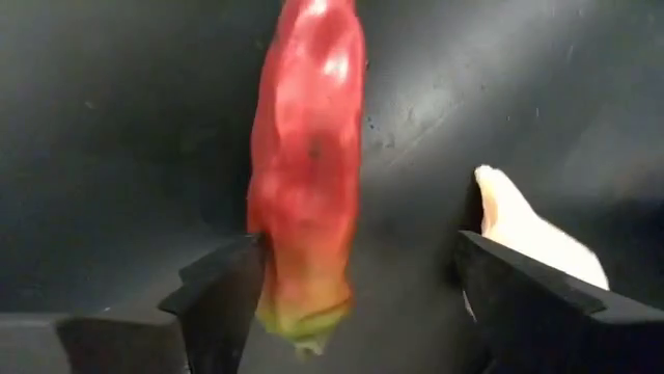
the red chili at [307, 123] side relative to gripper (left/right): left
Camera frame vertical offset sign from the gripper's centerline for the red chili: up
